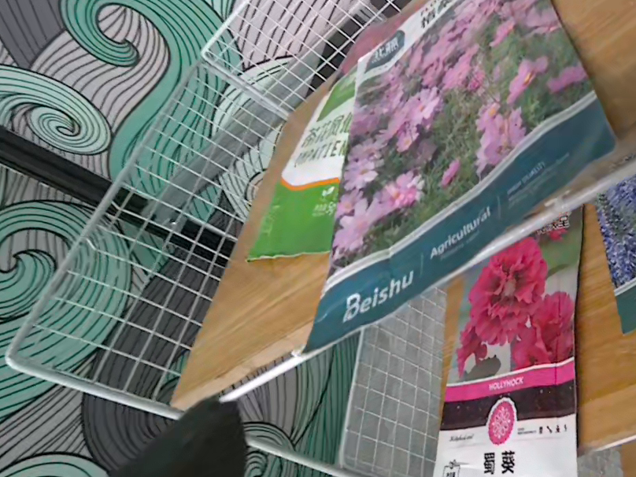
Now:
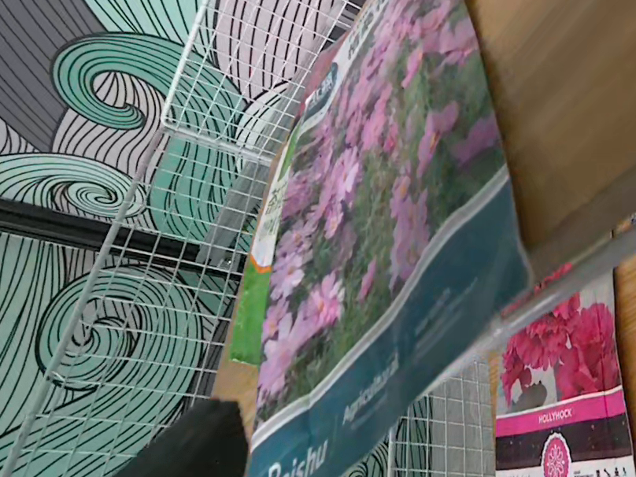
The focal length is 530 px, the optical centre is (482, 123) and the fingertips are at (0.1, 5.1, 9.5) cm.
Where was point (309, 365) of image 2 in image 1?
[387, 231]
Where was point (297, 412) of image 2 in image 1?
[378, 259]
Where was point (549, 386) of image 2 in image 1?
[503, 359]
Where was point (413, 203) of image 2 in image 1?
[504, 118]
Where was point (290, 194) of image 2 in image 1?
[356, 120]
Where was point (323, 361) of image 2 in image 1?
[402, 228]
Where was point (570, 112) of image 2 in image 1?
out of view
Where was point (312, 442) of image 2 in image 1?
[395, 276]
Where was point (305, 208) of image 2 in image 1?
[374, 131]
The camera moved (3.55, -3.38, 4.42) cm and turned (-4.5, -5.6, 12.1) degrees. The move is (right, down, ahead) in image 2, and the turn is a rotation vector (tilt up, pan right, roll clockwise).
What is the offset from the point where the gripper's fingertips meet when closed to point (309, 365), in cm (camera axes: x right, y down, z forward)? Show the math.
In image 1: (387, 231)
Lens distortion: small
Without the rotation = (387, 231) rotated by (4.5, 5.6, -12.1) degrees = (460, 199)
Parallax in y = 199 - 365 = -166 px
Pixels from centre = 199 - 123 = 76 px
Depth = (focal length * move down - pixels from centre * move ahead) / parallax = (530 * (-3.38) - 76 * 4.42) / (-166) = (-1791.4 - 335.92) / (-166) = -2127.32 / (-166) = 12.8 cm
Right of the camera ≈ -4.2 cm
Down from the camera ≈ 5.5 cm
Offset = (right, down, depth) - fingertips = (-4.2, 5.5, 12.8) - (0.1, 5.1, 9.5) = (-4.3, 0.4, 3.3) cm
Would closing now pinch that exact spot? no
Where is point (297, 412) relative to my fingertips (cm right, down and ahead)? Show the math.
In image 1: (378, 259)
Lens distortion: small
Without the rotation = (378, 259) rotated by (4.5, 5.6, -12.1) degrees = (457, 227)
Parallax in y = 227 - 412 = -185 px
Pixels from centre = 227 - 123 = 104 px
Depth = (focal length * move down - pixels from centre * move ahead) / parallax = (530 * (-3.38) - 104 * 4.42) / (-185) = (-1791.4 - 459.68) / (-185) = -2251.08 / (-185) = 12.2 cm
Right of the camera ≈ -4.3 cm
Down from the camera ≈ 6.2 cm
Offset = (right, down, depth) - fingertips = (-4.3, 6.2, 12.2) - (0.1, 5.1, 9.5) = (-4.4, 1.1, 2.7) cm
Would closing now pinch that exact spot? no
